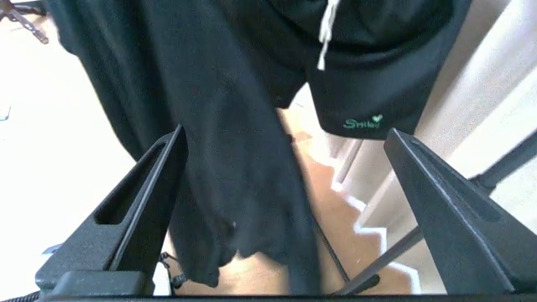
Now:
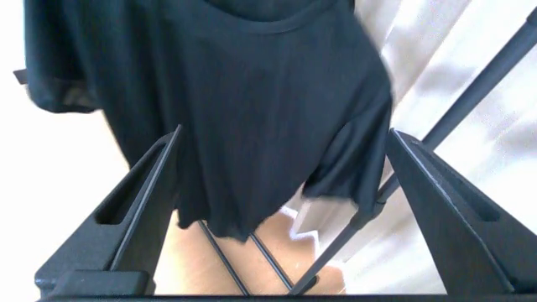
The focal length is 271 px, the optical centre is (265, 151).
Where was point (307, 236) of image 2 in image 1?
[373, 232]
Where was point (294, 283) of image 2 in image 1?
[350, 278]
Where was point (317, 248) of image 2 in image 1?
[383, 246]
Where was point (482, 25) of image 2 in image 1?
out of view
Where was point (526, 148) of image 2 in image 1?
out of view
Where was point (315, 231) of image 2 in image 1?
[384, 229]
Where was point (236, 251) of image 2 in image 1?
hidden
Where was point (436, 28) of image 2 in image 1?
out of view
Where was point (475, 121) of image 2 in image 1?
out of view
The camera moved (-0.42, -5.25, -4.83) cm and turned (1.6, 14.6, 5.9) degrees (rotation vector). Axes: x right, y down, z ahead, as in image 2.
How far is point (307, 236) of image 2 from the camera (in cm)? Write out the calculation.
In image 1: (373, 232)
Lens distortion: small
Without the rotation = (373, 232) rotated by (-1.6, -14.6, -5.9) degrees = (307, 227)
Disparity in y = 227 - 236 = -9 px, too small to triangulate
Depth ≈ 121.7 cm
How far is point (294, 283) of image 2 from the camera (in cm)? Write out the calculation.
In image 1: (350, 278)
Lens distortion: small
Without the rotation = (350, 278) rotated by (-1.6, -14.6, -5.9) degrees = (291, 275)
Disparity in y = 275 - 283 = -8 px, too small to triangulate
Depth ≈ 107.8 cm
